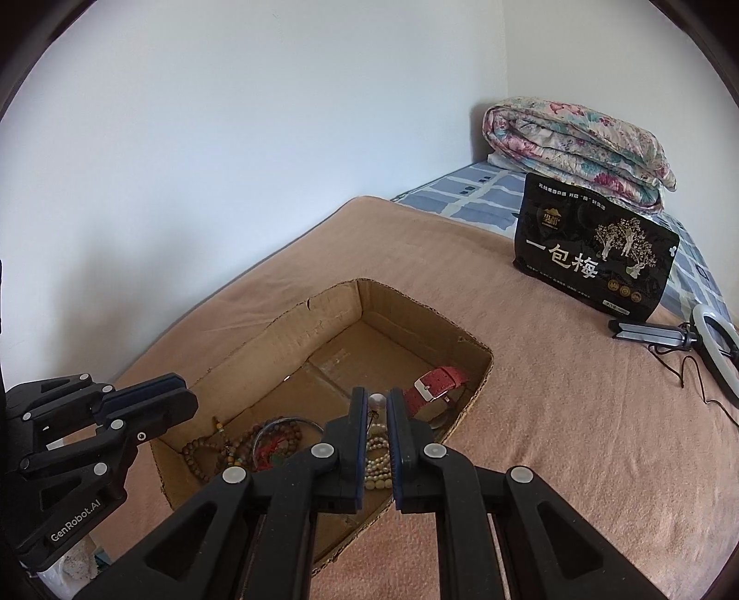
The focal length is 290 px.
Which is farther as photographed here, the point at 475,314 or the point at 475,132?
the point at 475,132

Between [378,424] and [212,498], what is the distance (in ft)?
0.607

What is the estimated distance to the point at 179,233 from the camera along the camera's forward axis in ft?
1.093

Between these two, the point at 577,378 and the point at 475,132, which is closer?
the point at 577,378

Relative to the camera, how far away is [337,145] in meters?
0.476

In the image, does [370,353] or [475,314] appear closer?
[370,353]

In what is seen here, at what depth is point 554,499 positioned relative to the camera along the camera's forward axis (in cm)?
5.3

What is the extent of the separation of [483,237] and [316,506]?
0.479 metres

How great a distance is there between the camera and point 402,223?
0.499m

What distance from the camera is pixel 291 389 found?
27.2 centimetres

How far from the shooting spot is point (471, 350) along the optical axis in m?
0.227

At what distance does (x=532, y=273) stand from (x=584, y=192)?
6.00 inches

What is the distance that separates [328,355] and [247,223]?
0.280 metres

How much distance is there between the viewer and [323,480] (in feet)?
0.232

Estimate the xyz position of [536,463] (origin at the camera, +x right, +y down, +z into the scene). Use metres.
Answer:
(0.143, 0.124, 0.195)

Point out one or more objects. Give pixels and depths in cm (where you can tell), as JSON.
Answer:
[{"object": "thin bangle", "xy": [277, 422]}, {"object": "open cardboard box", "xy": [277, 341], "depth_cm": 26.2}, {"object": "red-strapped watch", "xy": [436, 385], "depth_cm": 19.4}, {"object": "pearl necklace", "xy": [376, 466]}, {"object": "folded tripod", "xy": [711, 351]}, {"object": "black snack bag", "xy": [596, 263], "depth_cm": 28.5}]

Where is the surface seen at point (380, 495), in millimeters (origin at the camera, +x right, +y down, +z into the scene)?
(7, 137, 193)

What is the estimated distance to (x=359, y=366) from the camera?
0.282 m
